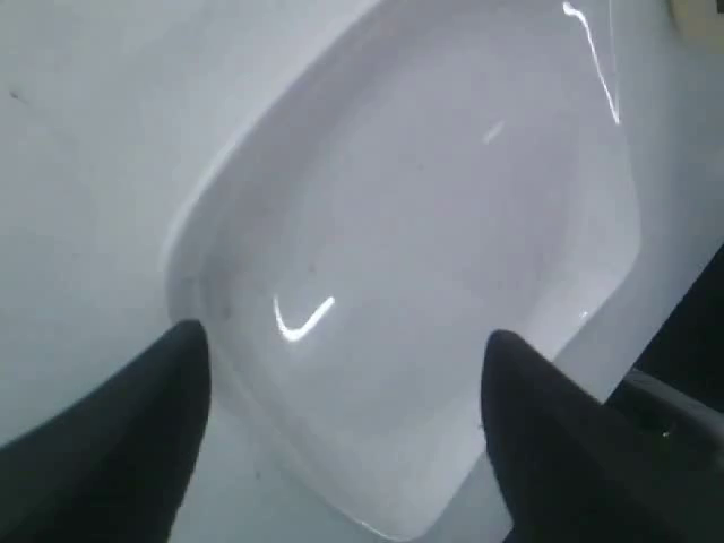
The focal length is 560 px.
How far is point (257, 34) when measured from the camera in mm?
190

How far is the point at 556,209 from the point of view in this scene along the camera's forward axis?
1.083 feet

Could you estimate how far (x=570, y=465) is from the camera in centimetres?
7.9

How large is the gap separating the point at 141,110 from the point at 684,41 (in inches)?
14.30

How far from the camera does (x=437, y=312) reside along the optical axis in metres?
0.289

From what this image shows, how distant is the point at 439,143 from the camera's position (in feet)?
0.842

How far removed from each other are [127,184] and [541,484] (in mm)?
146

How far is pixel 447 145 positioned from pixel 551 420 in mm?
190

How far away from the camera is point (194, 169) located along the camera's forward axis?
188 millimetres

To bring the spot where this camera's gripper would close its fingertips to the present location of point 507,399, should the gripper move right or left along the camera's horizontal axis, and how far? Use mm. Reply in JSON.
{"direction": "right", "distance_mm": 28}

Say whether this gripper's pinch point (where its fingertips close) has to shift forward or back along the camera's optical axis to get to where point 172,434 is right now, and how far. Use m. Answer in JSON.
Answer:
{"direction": "back", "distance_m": 0.037}

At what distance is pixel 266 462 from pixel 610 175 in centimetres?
27.0

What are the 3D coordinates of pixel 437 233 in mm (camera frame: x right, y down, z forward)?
(38, -7, 272)

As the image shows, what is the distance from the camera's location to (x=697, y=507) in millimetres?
67

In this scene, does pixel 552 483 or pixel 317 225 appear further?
pixel 317 225

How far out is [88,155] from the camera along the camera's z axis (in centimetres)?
16.7

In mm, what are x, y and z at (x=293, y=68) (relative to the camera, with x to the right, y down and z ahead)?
(-24, -64, 201)

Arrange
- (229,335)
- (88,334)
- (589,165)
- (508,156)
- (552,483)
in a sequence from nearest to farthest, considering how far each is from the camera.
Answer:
(552,483)
(88,334)
(229,335)
(508,156)
(589,165)

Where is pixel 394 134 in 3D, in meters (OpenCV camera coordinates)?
(0.014, -0.049, 0.238)

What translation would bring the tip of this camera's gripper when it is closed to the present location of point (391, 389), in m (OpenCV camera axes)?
(0.017, 0.040, 0.164)

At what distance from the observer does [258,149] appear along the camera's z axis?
0.658 ft

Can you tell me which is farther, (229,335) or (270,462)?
(270,462)

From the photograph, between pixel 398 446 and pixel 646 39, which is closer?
pixel 398 446

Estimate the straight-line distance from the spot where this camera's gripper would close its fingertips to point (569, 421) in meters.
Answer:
0.048

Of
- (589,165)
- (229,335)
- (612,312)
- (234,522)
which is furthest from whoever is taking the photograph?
(612,312)

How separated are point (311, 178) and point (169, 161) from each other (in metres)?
0.056

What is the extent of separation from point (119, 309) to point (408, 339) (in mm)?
144
